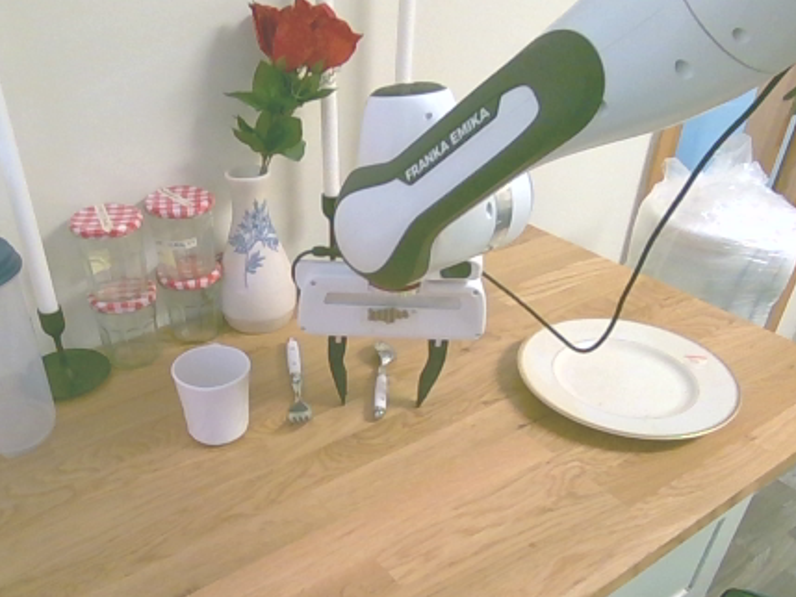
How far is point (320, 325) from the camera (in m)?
0.78
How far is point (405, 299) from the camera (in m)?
0.76
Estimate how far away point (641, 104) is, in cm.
42.4
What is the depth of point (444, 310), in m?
0.76
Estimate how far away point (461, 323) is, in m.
0.76
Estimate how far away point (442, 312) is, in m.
0.76
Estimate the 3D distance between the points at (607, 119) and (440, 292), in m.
0.32
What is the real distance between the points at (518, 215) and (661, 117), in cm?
17.7
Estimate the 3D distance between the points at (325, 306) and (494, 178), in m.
0.31
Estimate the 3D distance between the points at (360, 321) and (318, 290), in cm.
5.8
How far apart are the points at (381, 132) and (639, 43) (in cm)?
26.4
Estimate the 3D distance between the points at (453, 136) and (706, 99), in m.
0.15
